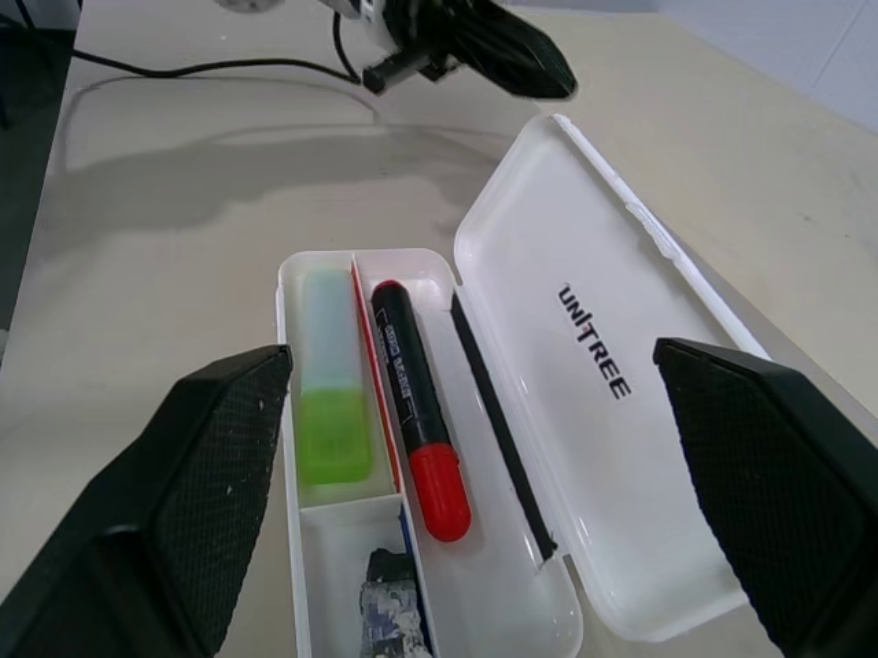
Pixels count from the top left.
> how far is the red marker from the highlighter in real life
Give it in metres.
0.04 m
